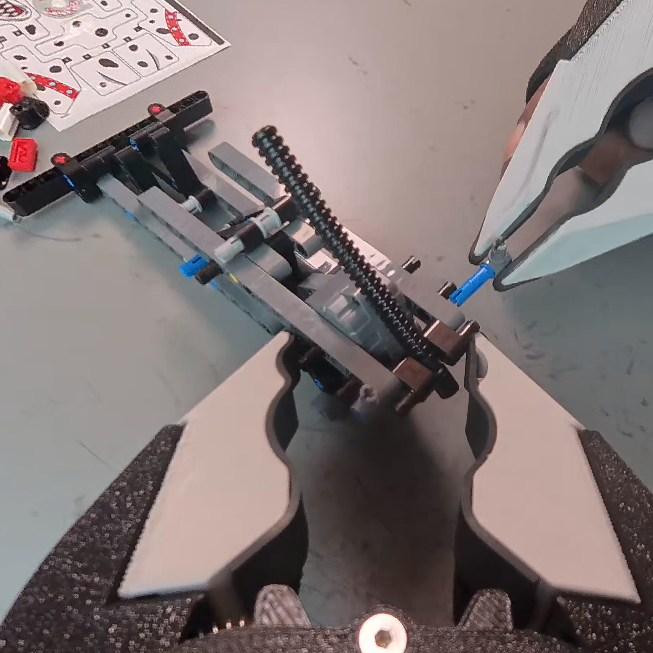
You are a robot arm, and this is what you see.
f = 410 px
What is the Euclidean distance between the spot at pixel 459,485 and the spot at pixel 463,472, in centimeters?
0.6 cm.

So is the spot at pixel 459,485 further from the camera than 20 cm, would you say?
No.

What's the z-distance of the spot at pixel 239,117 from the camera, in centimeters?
24.3 cm.

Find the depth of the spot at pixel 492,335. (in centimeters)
18.3 cm.

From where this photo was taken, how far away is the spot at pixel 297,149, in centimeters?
23.4 cm.

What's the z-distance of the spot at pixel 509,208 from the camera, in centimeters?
13.1 cm.

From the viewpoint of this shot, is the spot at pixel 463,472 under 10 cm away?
No.

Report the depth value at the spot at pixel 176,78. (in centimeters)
25.4 cm.

